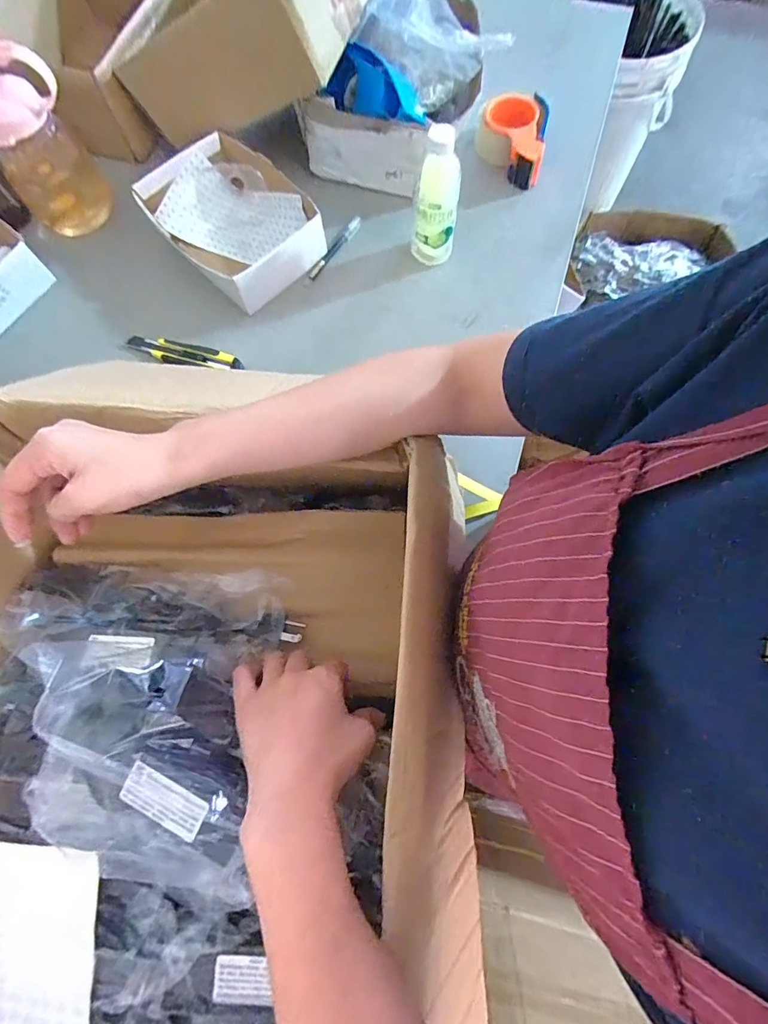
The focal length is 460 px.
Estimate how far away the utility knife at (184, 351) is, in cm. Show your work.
Edge pixels: (125, 343), (243, 365)
True size parallel to the image plane ≈ 16.5 cm
Apparent size = sqrt((243 - 125)^2 + (365 - 343)^2) = 120 px
Distance from the camera = focal length * true size / apparent size = 460 * 16.5 / 120 = 63.2 cm
